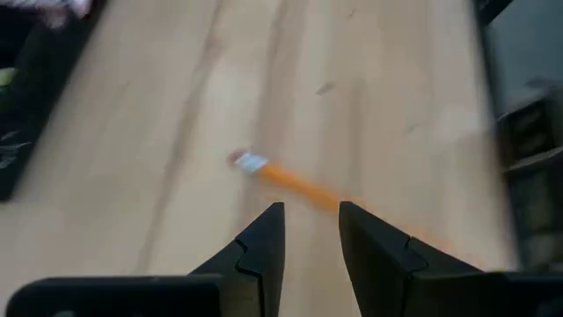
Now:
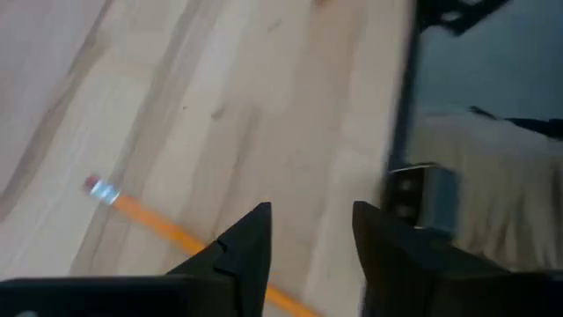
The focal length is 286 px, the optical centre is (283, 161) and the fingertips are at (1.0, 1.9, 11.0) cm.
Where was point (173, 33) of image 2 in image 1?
[272, 28]
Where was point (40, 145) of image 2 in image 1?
[186, 127]
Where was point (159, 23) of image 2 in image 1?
[259, 21]
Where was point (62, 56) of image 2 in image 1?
[190, 56]
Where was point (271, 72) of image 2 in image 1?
[360, 53]
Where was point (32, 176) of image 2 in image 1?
[184, 155]
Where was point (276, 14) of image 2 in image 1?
[351, 6]
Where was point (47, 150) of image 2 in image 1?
[193, 132]
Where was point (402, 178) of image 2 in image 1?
[518, 117]
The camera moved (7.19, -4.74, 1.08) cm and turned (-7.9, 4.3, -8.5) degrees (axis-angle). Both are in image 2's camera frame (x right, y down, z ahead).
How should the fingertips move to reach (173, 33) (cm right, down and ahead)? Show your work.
Same point in image 1: (272, 28)
Lens distortion: small
Corrected for the turn = (272, 28) rotated by (7.9, -4.3, 8.5) degrees = (273, -26)
Parallax in x = 273 − 173 = 100 px
Pixels from centre = 273 − 283 = -10 px
Depth = (focal length × move right − pixels from centre × move ahead) / parallax = (286 × 7.19 − (-10) × 1.08) / 100 = (2056.34 − (-10.8)) / 100 = 2067.14 / 100 = 20.7 cm
Right of the camera = (x − centre x) × depth / focal length = (173 − 283) × 20.7 / 286 = -8.0 cm
Down from the camera = (y − centre y) × depth / focal length = (33 − 161) × 20.7 / 286 = -9.3 cm
Offset = (right, down, depth) − fingertips = (-8.0, -9.3, 20.7) − (1.0, 1.9, 11.0) = (-9.0, -11.2, 9.7) cm
Is that point where the fingertips would close? no
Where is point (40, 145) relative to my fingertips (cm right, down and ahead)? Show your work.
Same point in image 1: (186, 127)
Lens distortion: small
Corrected for the turn = (186, 127) rotated by (7.9, -4.3, 8.5) degrees = (168, 68)
Parallax in x = 168 − 40 = 128 px
Pixels from centre = 168 − 283 = -115 px
Depth = (focal length × move right − pixels from centre × move ahead) / parallax = (286 × 7.19 − (-115) × 1.08) / 128 = (2056.34 − (-124.2)) / 128 = 2180.54 / 128 = 17.0 cm
Right of the camera ≈ -14.6 cm
Down from the camera ≈ -1.0 cm
Offset = (right, down, depth) − fingertips = (-14.6, -1.0, 17.0) − (1.0, 1.9, 11.0) = (-15.6, -2.9, 6.0) cm
Is that point where the fingertips would close? no
